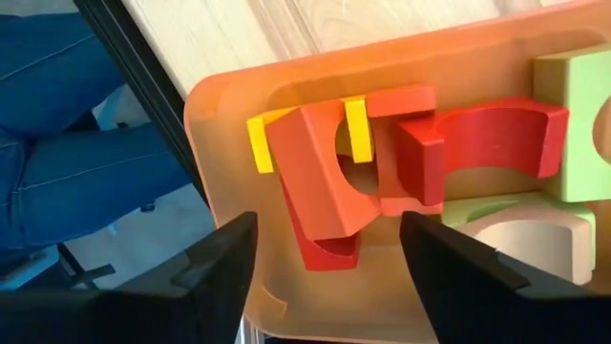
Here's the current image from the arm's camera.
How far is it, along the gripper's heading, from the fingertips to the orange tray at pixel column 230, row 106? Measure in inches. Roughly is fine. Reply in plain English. The remaining forward travel before the fingers are even with the orange tray at pixel column 230, row 106 is 2 in.
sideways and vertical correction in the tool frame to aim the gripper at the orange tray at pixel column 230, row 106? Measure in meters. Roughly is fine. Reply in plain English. The alignment correction needed for the orange tray at pixel column 230, row 106 in the gripper's frame is 0.05 m left and 0.03 m up.
